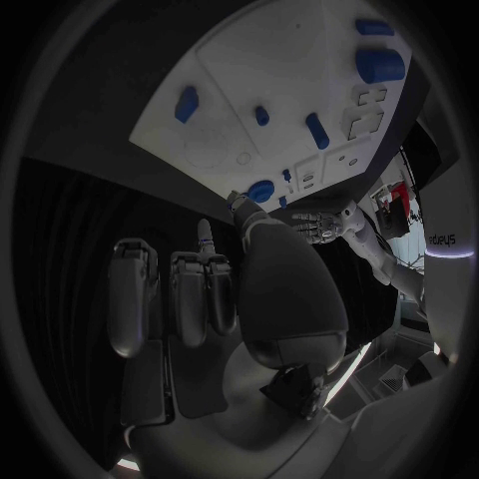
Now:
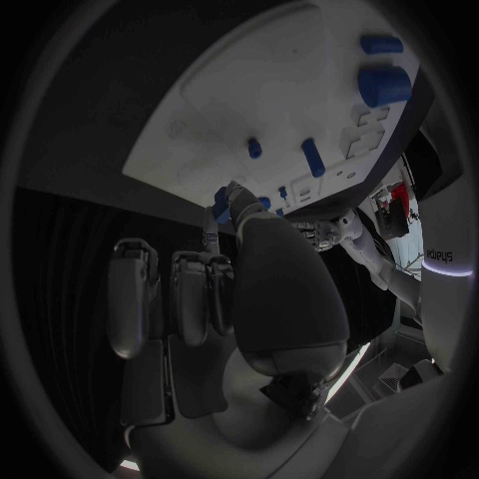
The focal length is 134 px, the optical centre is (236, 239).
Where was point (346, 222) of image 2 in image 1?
[348, 213]
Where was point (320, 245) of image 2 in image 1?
[323, 236]
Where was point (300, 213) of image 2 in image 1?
[303, 204]
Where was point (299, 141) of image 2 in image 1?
[304, 115]
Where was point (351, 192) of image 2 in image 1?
[353, 183]
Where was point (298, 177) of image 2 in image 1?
[302, 159]
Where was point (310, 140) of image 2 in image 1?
[314, 114]
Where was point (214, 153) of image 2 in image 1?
[221, 124]
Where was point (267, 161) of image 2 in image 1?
[273, 135]
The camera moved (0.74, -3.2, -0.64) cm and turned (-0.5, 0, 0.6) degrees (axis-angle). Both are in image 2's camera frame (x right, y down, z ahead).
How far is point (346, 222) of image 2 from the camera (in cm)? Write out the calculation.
Match in image 1: (348, 213)
Lens distortion: too large to triangulate
Depth by eye ≈ 36.2 cm
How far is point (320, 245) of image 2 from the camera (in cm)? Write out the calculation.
Match in image 1: (323, 236)
Lens distortion: too large to triangulate
Depth by eye ≈ 37.6 cm
